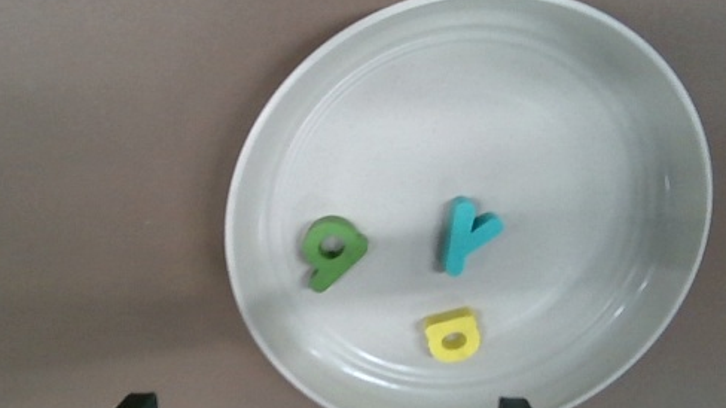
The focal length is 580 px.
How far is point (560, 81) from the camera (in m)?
0.229
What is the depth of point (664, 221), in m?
0.247
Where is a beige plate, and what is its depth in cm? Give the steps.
Pixel: (592, 107)
Edge pixels: (231, 280), (707, 143)
Size in pixels = sqrt((707 - 231)^2 + (280 - 143)^2) = 495 px
Physical size: about 19.5 cm
Depth = focal length * physical size / size in pixels = 580 * 19.5 / 495 = 22.8 cm
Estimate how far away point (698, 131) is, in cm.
22.2
